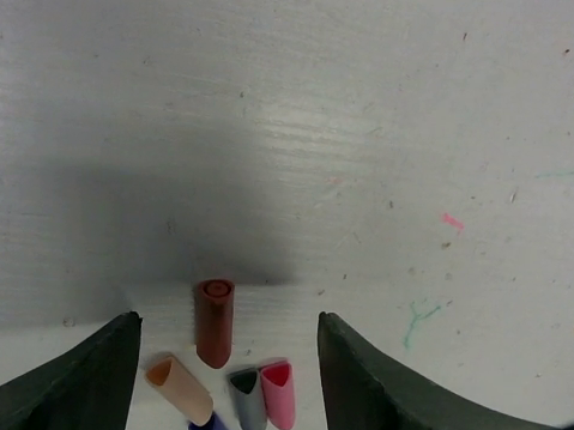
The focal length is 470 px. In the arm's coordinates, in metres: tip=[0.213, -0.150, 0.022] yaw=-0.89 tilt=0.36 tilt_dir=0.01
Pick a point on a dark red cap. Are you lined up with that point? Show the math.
Dark red cap: pixel (212, 292)
Where the gripper would land: (231, 309)
Gap right in the picture: about -0.006 m
Gap up in the picture: about 0.006 m
Picture right, in the arm's axes = (cos(yaw), sin(yaw)) = (cos(-0.89), sin(-0.89)) = (0.629, -0.777)
Picture up, in the arm's axes = (-sin(yaw), cos(yaw)) = (0.777, 0.629)
Move = gap right * picture right + gap up * picture up = -0.006 * (0.629, -0.777) + 0.006 * (0.777, 0.629) = (0.001, 0.008) m
New position = tip + move = (0.213, -0.150) + (0.001, 0.008) = (0.214, -0.142) m
Distance to move = sqrt(0.001^2 + 0.008^2) = 0.008 m
Lined up (within 0.02 m)? 0.008 < 0.02, so yes
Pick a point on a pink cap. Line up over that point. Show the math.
Pink cap: pixel (276, 374)
Where the gripper would land: (231, 309)
Gap right in the picture: about 0.018 m
Gap up in the picture: about -0.040 m
Picture right, in the arm's axes = (cos(yaw), sin(yaw)) = (cos(-0.89), sin(-0.89)) = (0.629, -0.777)
Picture up, in the arm's axes = (-sin(yaw), cos(yaw)) = (0.777, 0.629)
Move = gap right * picture right + gap up * picture up = 0.018 * (0.629, -0.777) + (-0.040) * (0.777, 0.629) = (-0.020, -0.039) m
New position = tip + move = (0.213, -0.150) + (-0.020, -0.039) = (0.193, -0.189) m
Distance to move = sqrt((-0.020)^2 + (-0.039)^2) = 0.044 m
Lined up before the move (within 0.02 m)? 0.044 >= 0.02, so no
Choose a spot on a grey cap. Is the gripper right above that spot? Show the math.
Grey cap: pixel (245, 382)
Where the gripper would land: (231, 309)
Gap right in the picture: about 0.005 m
Gap up in the picture: about -0.040 m
Picture right, in the arm's axes = (cos(yaw), sin(yaw)) = (cos(-0.89), sin(-0.89)) = (0.629, -0.777)
Picture up, in the arm's axes = (-sin(yaw), cos(yaw)) = (0.777, 0.629)
Move = gap right * picture right + gap up * picture up = 0.005 * (0.629, -0.777) + (-0.040) * (0.777, 0.629) = (-0.028, -0.029) m
New position = tip + move = (0.213, -0.150) + (-0.028, -0.029) = (0.185, -0.179) m
Distance to move = sqrt((-0.028)^2 + (-0.029)^2) = 0.040 m
Lined up (within 0.02 m)? 0.040 >= 0.02, so no
